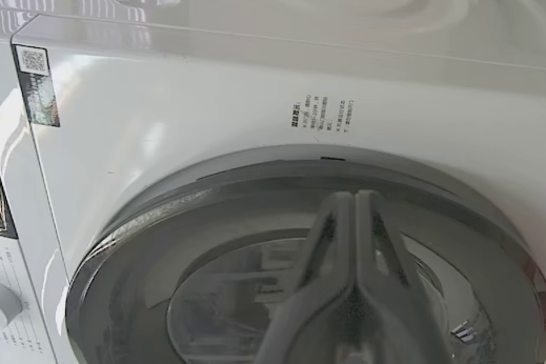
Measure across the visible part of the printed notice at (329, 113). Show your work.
Actual size ≈ 4.7 cm
Edges: (292, 109), (352, 116)
Apparent size = √((352 - 292)² + (116 - 109)²) = 60 px
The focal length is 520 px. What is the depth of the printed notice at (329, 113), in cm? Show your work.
Depth = focal length · actual size / apparent size = 520 · 4.7 / 60 = 40.7 cm
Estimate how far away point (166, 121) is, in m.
0.40
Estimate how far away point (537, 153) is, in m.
0.42
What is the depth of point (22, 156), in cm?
42.8
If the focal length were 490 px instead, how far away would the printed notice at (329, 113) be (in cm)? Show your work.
Depth = focal length · actual size / apparent size = 490 · 4.7 / 60 = 38.4 cm
